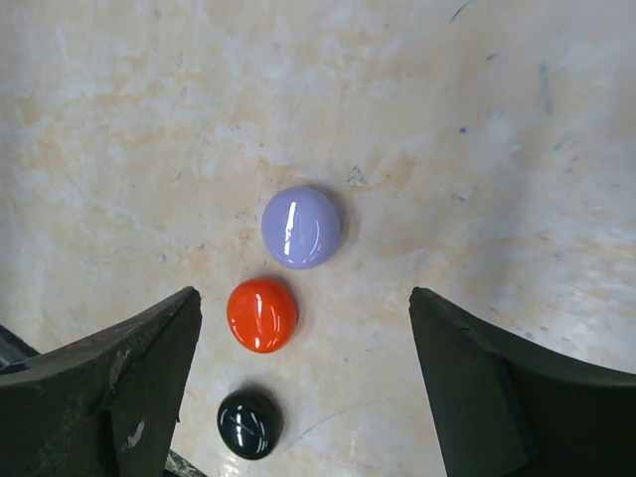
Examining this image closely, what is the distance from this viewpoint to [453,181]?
20.1 cm

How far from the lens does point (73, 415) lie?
6.8 cm

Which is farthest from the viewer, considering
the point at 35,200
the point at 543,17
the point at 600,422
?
the point at 35,200

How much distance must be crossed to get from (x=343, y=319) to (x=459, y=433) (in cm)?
14.0

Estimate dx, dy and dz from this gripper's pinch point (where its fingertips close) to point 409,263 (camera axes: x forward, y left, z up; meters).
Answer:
(0.068, -0.055, 0.008)

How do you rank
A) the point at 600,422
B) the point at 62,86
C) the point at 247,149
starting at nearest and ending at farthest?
the point at 600,422 → the point at 247,149 → the point at 62,86

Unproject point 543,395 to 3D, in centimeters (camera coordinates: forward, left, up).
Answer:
(6.6, -3.9, -2.6)

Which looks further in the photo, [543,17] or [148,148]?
[148,148]

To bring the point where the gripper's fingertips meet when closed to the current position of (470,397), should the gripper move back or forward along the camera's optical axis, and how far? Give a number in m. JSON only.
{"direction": "back", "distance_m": 0.054}

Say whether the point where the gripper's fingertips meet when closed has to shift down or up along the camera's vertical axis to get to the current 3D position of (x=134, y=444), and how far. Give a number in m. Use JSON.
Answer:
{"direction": "down", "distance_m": 0.029}

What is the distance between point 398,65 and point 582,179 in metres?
0.11

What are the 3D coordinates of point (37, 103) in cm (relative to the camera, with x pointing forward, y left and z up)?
(34.7, 25.3, 12.4)

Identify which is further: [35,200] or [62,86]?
[35,200]

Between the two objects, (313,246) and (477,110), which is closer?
(477,110)

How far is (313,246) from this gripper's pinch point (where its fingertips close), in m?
0.07

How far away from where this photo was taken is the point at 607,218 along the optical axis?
17.4 centimetres

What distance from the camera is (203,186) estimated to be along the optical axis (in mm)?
274

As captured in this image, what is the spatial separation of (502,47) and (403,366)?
175 mm

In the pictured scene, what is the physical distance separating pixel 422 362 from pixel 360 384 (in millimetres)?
119

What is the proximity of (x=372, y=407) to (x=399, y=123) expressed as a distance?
17.0 centimetres

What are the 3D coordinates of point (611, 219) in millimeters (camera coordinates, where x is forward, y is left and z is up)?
(174, -132, 10)

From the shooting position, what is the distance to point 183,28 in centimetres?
26.3

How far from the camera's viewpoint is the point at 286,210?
0.22m

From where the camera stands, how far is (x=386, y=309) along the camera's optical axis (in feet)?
0.74

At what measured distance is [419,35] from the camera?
0.20 m

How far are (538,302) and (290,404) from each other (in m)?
0.17

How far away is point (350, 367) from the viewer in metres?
0.24
